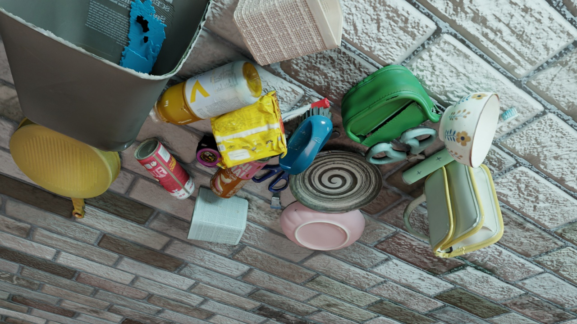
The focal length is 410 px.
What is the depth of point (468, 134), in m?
0.594
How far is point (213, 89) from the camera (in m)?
0.610
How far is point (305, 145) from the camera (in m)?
0.655
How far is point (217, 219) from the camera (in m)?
0.843
